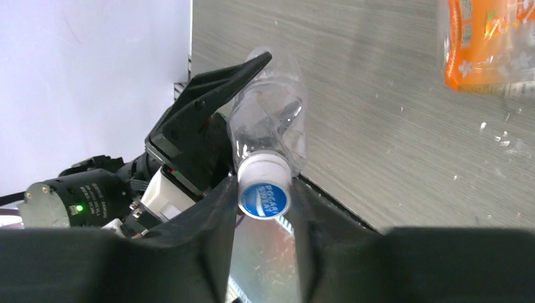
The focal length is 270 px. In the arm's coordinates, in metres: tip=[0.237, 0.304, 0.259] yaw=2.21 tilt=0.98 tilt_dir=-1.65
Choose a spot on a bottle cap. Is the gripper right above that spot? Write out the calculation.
Bottle cap: at (264, 170)
Going straight down, the gripper lands at: (428, 124)
Gap right in the picture ≈ 0.002 m
Gap up in the picture ≈ 0.008 m (measured parallel to the ground, though from here the point appears below the landing spot)
Picture right, in the arm's axes = (cos(yaw), sin(yaw)) = (cos(2.21), sin(2.21)) = (-0.597, 0.803)
Picture up, in the arm's axes = (-sin(yaw), cos(yaw)) = (-0.803, -0.597)
Move = gap right * picture right + gap up * picture up = 0.002 * (-0.597, 0.803) + 0.008 * (-0.803, -0.597) = (-0.008, -0.003) m
Target = tip + move = (0.237, 0.304) + (-0.008, -0.003) = (0.229, 0.301) m
Distance to move = sqrt((-0.008)^2 + (-0.003)^2) = 0.009 m
Lined up (within 0.02 m)? 0.009 < 0.02, so yes
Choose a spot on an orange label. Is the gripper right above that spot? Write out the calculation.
Orange label: at (487, 21)
Going straight down, the gripper lands at: (428, 124)
Gap right in the picture ≈ 0.049 m
Gap up in the picture ≈ 0.093 m
Picture right, in the arm's axes = (cos(yaw), sin(yaw)) = (cos(2.21), sin(2.21)) = (-0.597, 0.803)
Picture up, in the arm's axes = (-sin(yaw), cos(yaw)) = (-0.803, -0.597)
Move = gap right * picture right + gap up * picture up = 0.049 * (-0.597, 0.803) + 0.093 * (-0.803, -0.597) = (-0.104, -0.016) m
Target = tip + move = (0.237, 0.304) + (-0.104, -0.016) = (0.133, 0.288) m
Distance to move = sqrt((-0.104)^2 + (-0.016)^2) = 0.105 m
Lined up (within 0.02 m)? 0.105 >= 0.02, so no
